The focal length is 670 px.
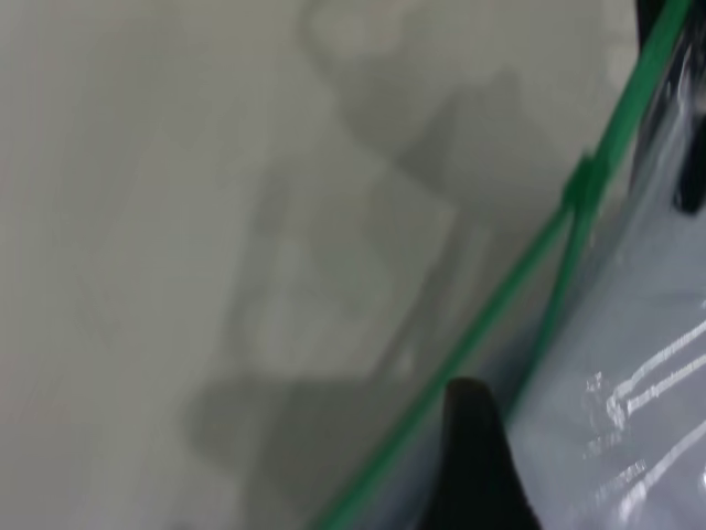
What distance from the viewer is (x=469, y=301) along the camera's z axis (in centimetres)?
28.5

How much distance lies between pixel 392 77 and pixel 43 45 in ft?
0.51

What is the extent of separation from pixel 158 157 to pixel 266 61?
66mm

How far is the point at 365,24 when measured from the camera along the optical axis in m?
0.32

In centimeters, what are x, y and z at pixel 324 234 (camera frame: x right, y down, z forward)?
(-1.5, -1.6, 28.7)

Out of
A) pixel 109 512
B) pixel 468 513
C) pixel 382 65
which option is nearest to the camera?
pixel 468 513

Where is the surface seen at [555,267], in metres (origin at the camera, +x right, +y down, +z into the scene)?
(0.084, -0.002, 0.292)

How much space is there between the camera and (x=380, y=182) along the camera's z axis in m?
0.30

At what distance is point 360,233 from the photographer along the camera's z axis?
0.29m

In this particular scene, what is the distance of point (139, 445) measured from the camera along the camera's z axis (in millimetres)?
261

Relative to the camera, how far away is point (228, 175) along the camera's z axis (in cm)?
29.2

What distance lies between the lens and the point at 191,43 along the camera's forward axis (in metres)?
0.31

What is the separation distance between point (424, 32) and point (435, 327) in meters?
0.14

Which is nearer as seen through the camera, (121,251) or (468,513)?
(468,513)

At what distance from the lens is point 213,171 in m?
0.29

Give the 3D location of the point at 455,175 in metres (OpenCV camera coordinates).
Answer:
(0.042, -0.044, 0.300)

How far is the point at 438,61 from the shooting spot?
12.36 inches

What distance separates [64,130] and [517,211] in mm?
198

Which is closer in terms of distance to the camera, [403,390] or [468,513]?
[468,513]

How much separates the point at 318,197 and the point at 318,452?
0.350 ft

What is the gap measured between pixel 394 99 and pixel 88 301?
15.7 centimetres

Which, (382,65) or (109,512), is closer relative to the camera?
(109,512)

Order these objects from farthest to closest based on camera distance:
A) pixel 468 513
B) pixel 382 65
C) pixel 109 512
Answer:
pixel 382 65 > pixel 109 512 > pixel 468 513
